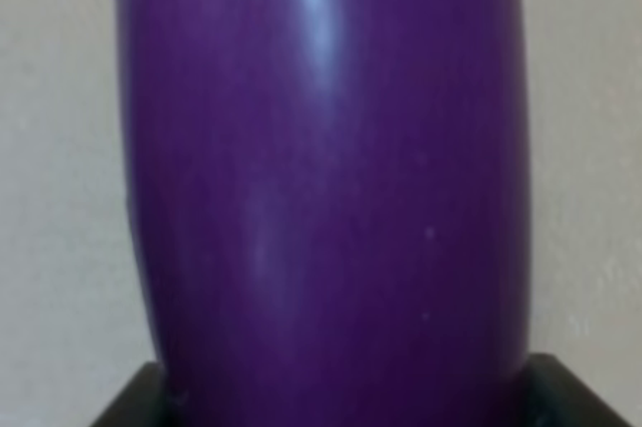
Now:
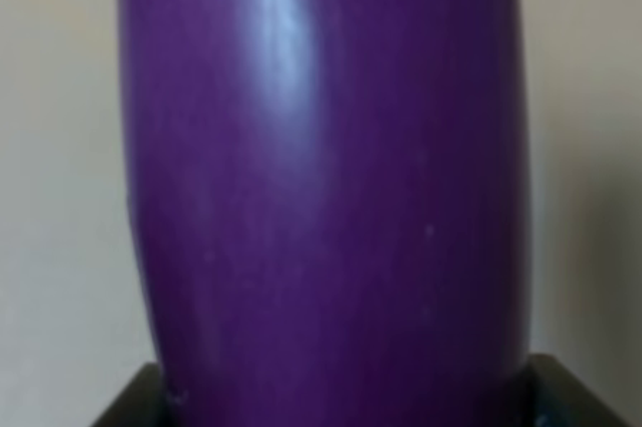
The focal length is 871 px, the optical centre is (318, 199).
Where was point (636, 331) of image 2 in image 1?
out of view
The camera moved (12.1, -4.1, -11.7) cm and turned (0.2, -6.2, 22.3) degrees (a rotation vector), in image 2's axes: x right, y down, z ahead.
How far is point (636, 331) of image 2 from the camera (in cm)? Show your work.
Match in image 1: out of view, so can't triangulate
Depth ≈ 27.8 cm
